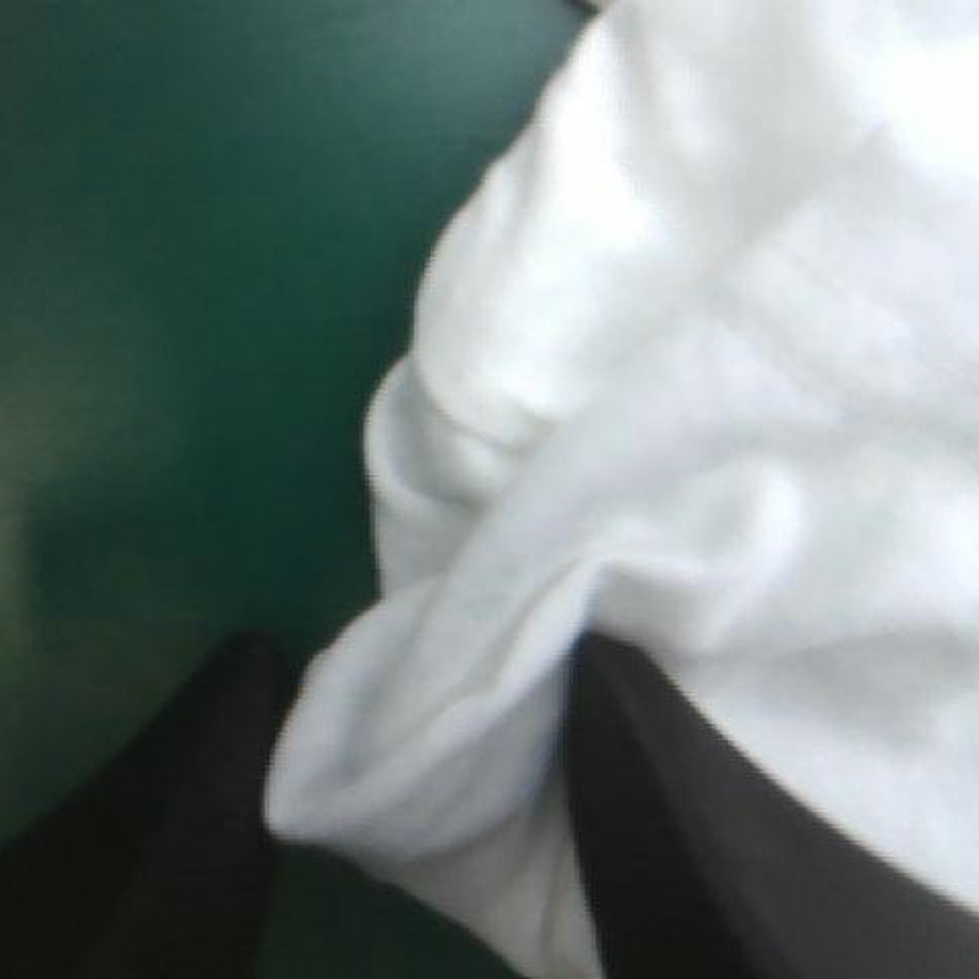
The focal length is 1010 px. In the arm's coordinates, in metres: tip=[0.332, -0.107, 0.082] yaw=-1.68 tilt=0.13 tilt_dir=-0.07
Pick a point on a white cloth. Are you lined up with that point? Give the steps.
White cloth: at (737, 398)
Going straight down, the gripper lands at: (441, 704)
Error right in the picture ≈ 0.033 m
Error up in the picture ≈ 0.036 m
Picture right, in the arm's axes = (cos(yaw), sin(yaw)) = (cos(-1.68), sin(-1.68)) = (-0.109, -0.994)
Picture up, in the arm's axes = (-sin(yaw), cos(yaw)) = (0.994, -0.109)
Move = error right × picture right + error up × picture up = 0.033 × (-0.109, -0.994) + 0.036 × (0.994, -0.109) = (0.032, -0.037) m
Goal = tip + move = (0.332, -0.107) + (0.032, -0.037) = (0.364, -0.144) m
Distance to move = √(0.032² + (-0.037)²) = 0.049 m
Lined up (within 0.02 m)? 0.049 ≥ 0.02, so no
